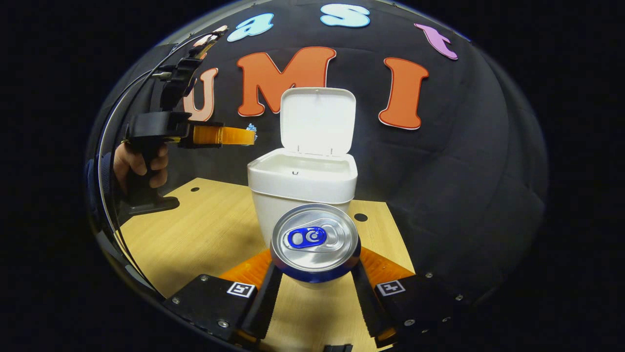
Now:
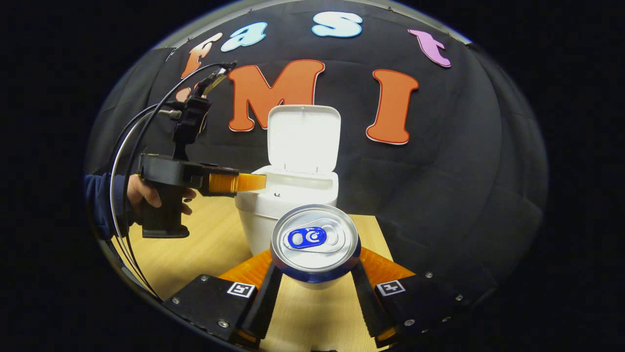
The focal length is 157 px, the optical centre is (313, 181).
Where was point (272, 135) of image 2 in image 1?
[285, 117]
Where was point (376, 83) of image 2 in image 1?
[387, 70]
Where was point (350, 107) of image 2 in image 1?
[362, 92]
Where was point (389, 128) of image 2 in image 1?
[401, 113]
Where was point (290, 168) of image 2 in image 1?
[304, 150]
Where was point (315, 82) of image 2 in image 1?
[327, 68]
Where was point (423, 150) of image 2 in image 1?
[434, 136]
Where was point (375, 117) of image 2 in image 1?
[388, 102]
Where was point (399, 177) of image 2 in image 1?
[411, 163]
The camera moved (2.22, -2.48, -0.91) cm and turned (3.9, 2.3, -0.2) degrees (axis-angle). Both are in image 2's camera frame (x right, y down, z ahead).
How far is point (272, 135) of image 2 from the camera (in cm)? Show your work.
Match in image 1: (285, 117)
Lens distortion: too large to triangulate
Depth ≈ 39.5 cm
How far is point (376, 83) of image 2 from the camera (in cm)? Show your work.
Match in image 1: (387, 70)
Lens distortion: too large to triangulate
Depth ≈ 37.6 cm
